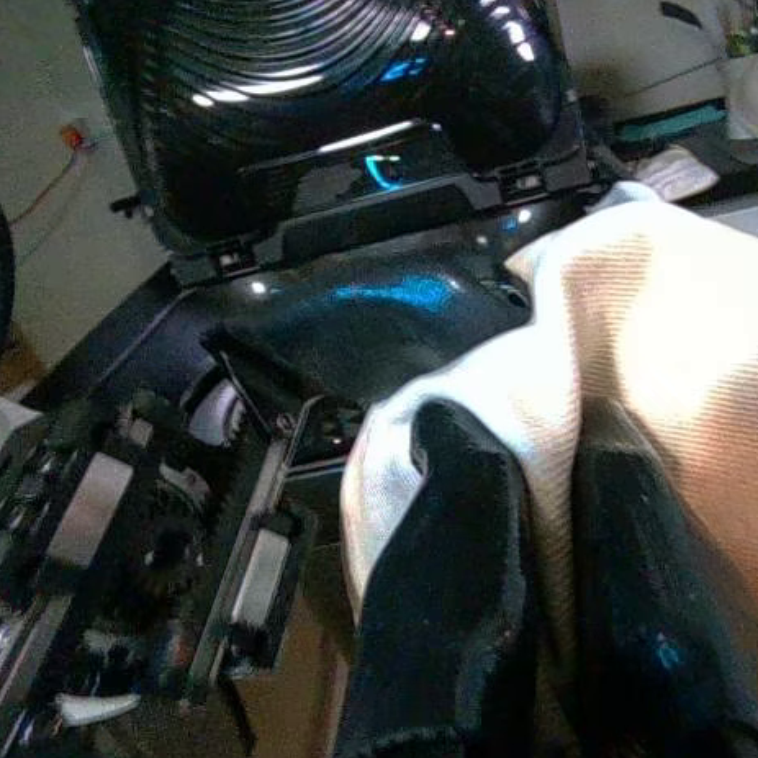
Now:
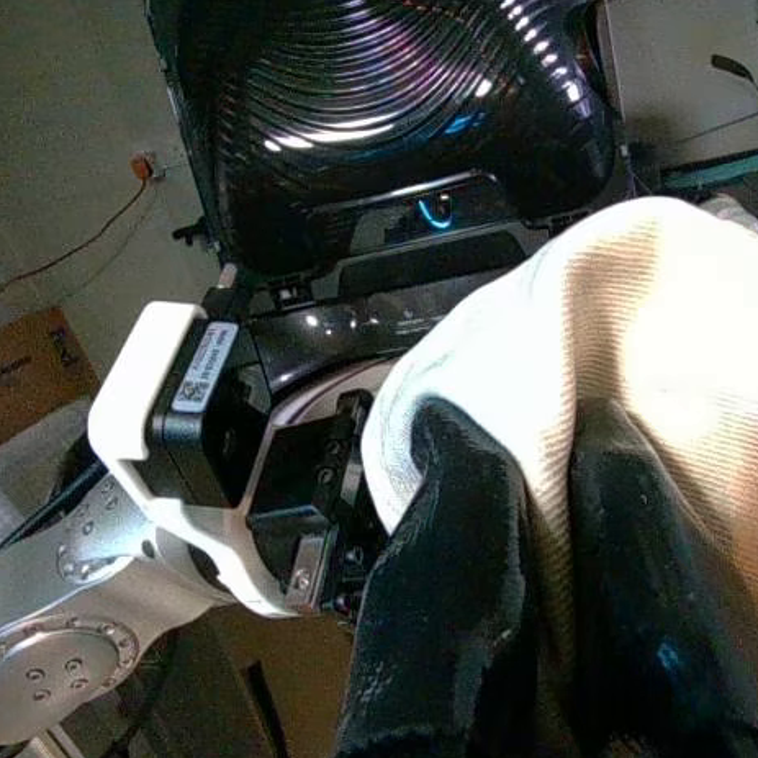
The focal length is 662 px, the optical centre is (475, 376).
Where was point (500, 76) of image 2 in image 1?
[437, 17]
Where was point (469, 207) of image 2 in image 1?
[414, 159]
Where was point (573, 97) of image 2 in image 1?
[516, 38]
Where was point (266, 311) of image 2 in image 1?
[206, 279]
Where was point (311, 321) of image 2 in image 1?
[258, 288]
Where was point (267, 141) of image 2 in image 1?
[194, 94]
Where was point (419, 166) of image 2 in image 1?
[359, 116]
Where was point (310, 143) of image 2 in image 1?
[241, 95]
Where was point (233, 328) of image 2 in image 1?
moved
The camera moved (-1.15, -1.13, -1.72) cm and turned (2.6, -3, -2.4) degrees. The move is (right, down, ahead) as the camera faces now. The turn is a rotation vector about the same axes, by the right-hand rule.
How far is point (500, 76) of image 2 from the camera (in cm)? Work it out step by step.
Match in image 1: (437, 17)
Lens distortion: small
Without the rotation = (437, 17) rotated by (-2.6, 3, 2.4) degrees = (486, 55)
Shift in y = 55 − 76 = -21 px
Pixels from centre = 55 − 376 = -321 px
Depth = (focal length × move down − pixels from centre × move ahead) ÷ shift = (662 × (-1.13) − (-321) × (-1.72)) ÷ (-21) = (-748.06 − 552.12) ÷ (-21) = -1300.18 ÷ (-21) = 61.9 cm
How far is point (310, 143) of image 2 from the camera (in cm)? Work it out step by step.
Match in image 1: (241, 95)
Lens distortion: small
Without the rotation = (241, 95) rotated by (-2.6, 3, 2.4) degrees = (294, 126)
Shift in y = 126 − 143 = -17 px
Pixels from centre = 126 − 376 = -250 px
Depth = (focal length × move down − pixels from centre × move ahead) ÷ shift = (662 × (-1.13) − (-250) × (-1.72)) ÷ (-17) = (-748.06 − 430) ÷ (-17) = -1178.06 ÷ (-17) = 69.3 cm
